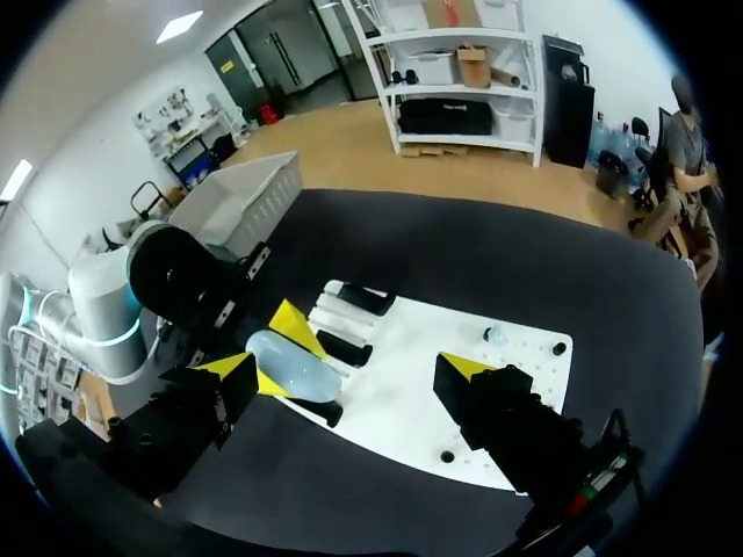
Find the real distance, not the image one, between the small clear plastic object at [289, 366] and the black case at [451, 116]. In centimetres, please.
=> 195.0
